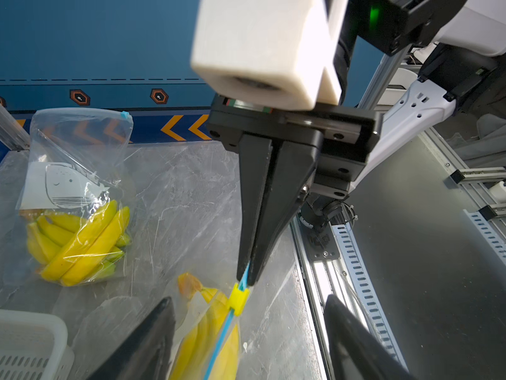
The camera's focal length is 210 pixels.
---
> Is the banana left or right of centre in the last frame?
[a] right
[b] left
[b] left
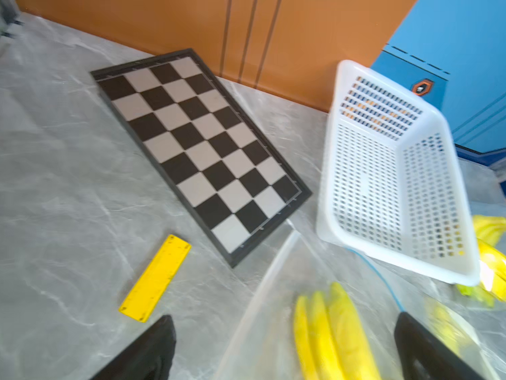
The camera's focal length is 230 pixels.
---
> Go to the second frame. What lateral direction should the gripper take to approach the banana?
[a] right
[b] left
[a] right
